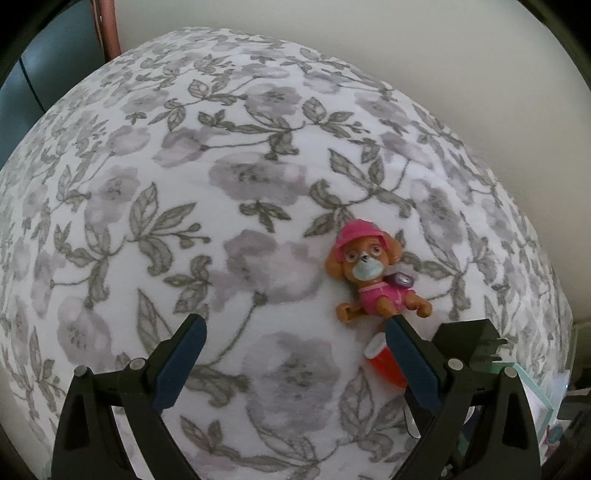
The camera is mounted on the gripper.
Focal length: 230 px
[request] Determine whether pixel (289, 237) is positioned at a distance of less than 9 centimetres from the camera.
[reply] No.
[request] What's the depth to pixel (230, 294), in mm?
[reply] Around 138 millimetres.
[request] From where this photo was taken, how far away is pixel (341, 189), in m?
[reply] Around 0.173 metres.
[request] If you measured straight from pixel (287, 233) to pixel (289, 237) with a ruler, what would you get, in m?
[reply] Around 0.003 metres.
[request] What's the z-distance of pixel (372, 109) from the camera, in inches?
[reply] Around 8.8 inches.
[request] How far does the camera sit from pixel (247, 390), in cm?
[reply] Around 11.9 centimetres.
